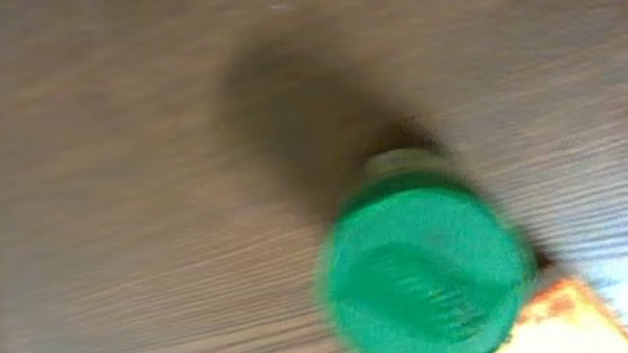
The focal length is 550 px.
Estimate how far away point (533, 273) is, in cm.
24.8
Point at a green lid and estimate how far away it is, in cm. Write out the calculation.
Pixel: (427, 265)
Edges: (352, 345), (488, 209)
Span in pixels = √((488 − 352)² + (345 − 209)²) = 192 px
Physical span ≈ 6.4 cm
Depth = focal length × physical span / span in pixels = 550 × 6.4 / 192 = 18.3 cm
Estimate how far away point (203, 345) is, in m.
0.291
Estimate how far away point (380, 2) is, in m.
0.233
